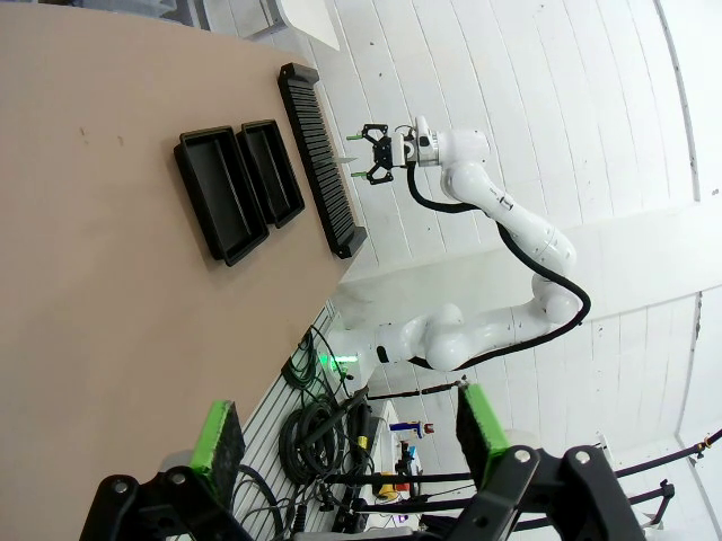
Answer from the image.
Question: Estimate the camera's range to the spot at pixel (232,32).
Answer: Its depth is about 2.028 m.

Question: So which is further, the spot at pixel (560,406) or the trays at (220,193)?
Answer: The spot at pixel (560,406) is further away.

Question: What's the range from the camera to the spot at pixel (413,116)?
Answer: 1.964 m, roughly.

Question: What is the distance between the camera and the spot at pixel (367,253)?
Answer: Estimated at 2.295 m.

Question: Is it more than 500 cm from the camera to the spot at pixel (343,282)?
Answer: Nope.

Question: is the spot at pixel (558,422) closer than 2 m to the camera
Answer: Nope.

